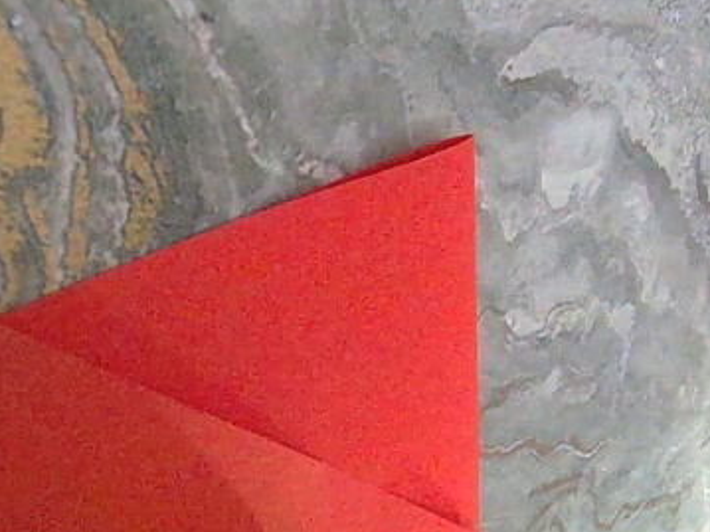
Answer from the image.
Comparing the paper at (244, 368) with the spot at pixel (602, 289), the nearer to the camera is the paper at (244, 368).
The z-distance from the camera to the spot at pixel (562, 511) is 150 mm.
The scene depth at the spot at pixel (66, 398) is 60 mm.
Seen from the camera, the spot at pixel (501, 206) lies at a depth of 111 mm.
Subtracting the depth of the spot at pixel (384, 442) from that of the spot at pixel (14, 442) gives -35 mm.
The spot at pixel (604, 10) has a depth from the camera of 123 mm.
